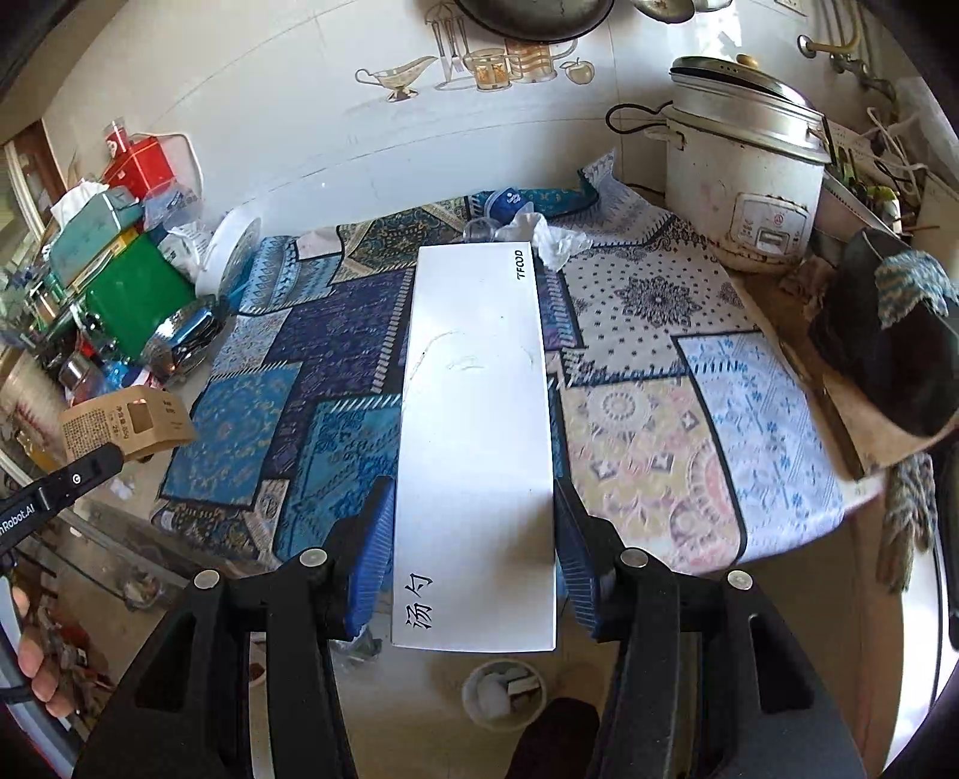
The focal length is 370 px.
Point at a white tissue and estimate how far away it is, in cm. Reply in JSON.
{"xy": [554, 244], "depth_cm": 45.2}
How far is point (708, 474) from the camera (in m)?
0.239
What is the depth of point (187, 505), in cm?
31.8
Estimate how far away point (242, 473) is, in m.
0.332
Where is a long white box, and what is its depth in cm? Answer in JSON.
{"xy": [474, 555], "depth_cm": 10.5}
